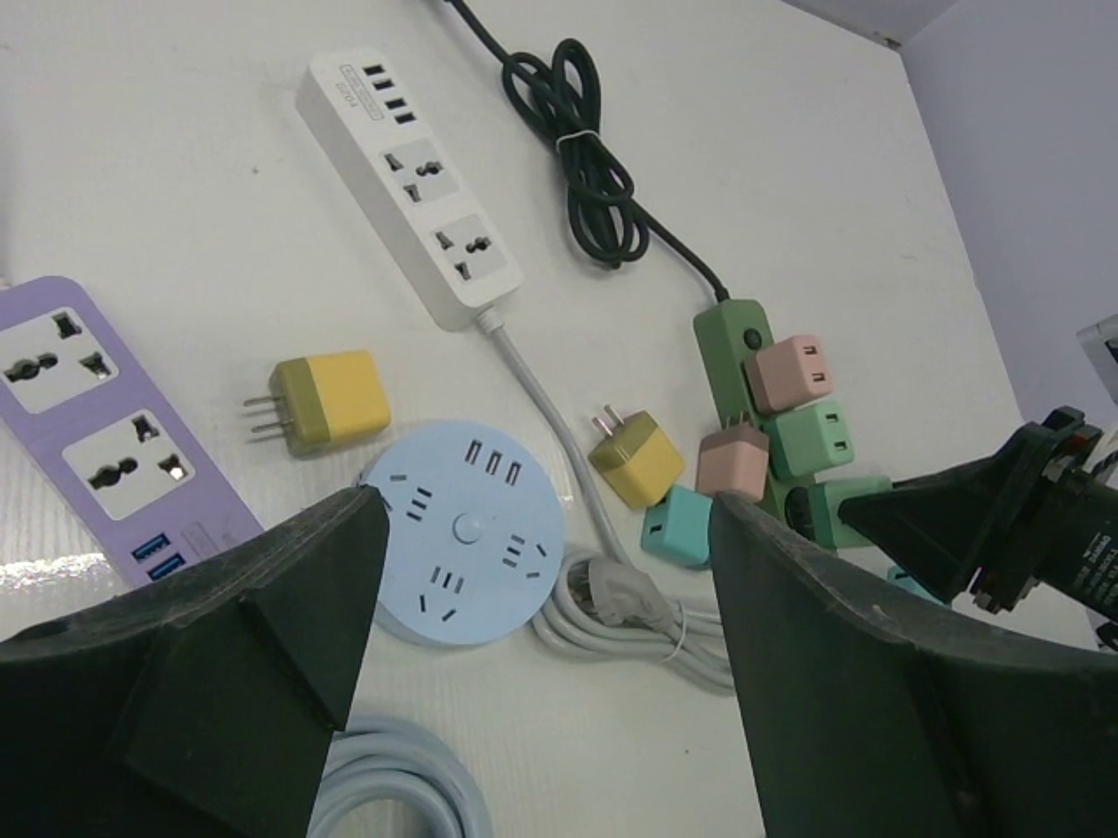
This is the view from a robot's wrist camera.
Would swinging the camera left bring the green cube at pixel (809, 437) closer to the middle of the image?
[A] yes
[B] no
B
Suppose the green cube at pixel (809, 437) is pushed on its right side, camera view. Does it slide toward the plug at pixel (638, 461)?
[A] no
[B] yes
B
